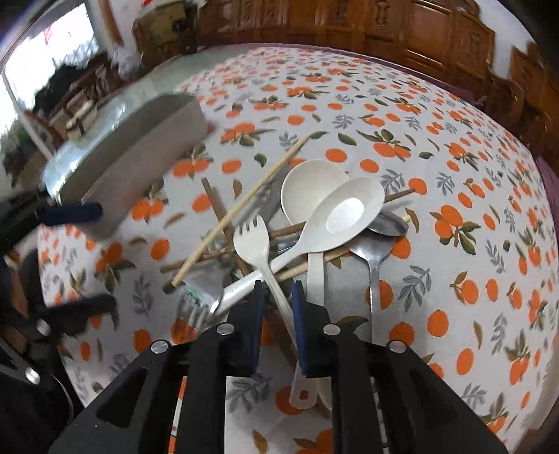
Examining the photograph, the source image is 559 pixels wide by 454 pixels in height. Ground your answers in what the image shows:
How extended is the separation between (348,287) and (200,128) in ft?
0.773

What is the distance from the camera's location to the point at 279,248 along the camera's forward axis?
154 mm

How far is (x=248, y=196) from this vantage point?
0.587 ft

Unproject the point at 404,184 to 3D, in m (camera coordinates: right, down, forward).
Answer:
(0.120, -0.049, 0.176)

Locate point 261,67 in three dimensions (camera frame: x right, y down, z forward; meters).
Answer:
(-0.038, -0.373, 0.370)

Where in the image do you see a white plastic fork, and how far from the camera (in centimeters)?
[256, 244], 14.8 centimeters

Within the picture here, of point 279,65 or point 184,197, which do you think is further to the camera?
point 279,65

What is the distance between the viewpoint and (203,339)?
70 mm

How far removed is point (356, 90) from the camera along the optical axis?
27.7 centimetres

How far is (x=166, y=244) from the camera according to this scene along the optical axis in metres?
0.170

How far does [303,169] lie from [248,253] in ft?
0.250

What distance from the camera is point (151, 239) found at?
175 millimetres

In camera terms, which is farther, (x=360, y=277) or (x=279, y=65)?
(x=279, y=65)

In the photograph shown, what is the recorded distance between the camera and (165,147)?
0.201 metres

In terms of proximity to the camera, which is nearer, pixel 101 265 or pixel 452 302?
pixel 452 302

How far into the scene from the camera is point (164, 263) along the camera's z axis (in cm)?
16.2

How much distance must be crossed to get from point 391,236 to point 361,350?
10.1 cm

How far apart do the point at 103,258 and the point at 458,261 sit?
33.9cm
